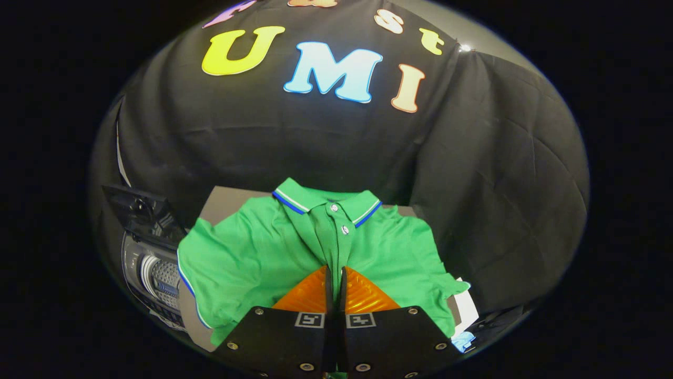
Measured from the camera, is the spot at 299,98 farther than the grey desk at 226,202? True or false?
=> True.
Which one is closer to the lens, the spot at 301,296 or the green polo shirt at 252,263, in this image?
=> In the depth comparison of the spot at 301,296 and the green polo shirt at 252,263, the closer one is the spot at 301,296.
please estimate depth for the spot at 309,84
=> The depth at the spot at 309,84 is 52.4cm.
distance camera the spot at 435,128
=> The depth at the spot at 435,128 is 72.3cm.
Between the spot at 354,176 and the spot at 279,193, what's closest to the camera?
=> Out of the spot at 354,176 and the spot at 279,193, closest to the camera is the spot at 279,193.
How far is the spot at 420,151 from where the picture was taken?
=> From where the picture was taken, the spot at 420,151 is about 80.8cm away.
